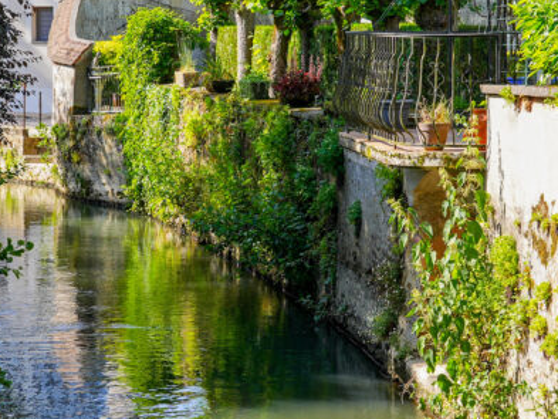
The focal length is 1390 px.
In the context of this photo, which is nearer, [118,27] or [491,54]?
[491,54]

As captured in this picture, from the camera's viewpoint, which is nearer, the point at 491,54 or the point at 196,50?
the point at 491,54

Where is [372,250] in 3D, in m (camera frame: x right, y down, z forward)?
(1.07, 0.47, 15.95)

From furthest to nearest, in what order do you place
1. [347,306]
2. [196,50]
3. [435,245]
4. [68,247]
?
1. [196,50]
2. [68,247]
3. [347,306]
4. [435,245]

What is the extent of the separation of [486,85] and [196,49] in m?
23.4

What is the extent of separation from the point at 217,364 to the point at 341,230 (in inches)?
113

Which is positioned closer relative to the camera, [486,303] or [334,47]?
[486,303]

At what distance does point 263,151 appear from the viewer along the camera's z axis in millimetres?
21950

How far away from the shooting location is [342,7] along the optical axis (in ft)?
68.2

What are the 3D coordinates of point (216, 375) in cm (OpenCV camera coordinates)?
(-69, 183, 1555)

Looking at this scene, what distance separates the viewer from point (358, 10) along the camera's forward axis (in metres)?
20.3

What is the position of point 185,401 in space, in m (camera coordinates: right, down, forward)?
(-0.95, 1.94, 14.37)

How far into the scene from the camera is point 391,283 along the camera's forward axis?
14991mm

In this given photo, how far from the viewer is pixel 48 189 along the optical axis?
37.9 m

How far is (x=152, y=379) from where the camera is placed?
15.3 m

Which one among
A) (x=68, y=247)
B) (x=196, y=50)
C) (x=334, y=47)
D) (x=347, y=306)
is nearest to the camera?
(x=347, y=306)

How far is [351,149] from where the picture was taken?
1694 cm

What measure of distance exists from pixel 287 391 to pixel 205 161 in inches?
475

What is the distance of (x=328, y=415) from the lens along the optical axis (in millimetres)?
13810

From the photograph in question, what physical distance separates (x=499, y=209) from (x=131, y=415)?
14.3 ft

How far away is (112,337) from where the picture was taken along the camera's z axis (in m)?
17.5

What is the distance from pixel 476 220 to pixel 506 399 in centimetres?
162

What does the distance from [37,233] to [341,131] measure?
459 inches
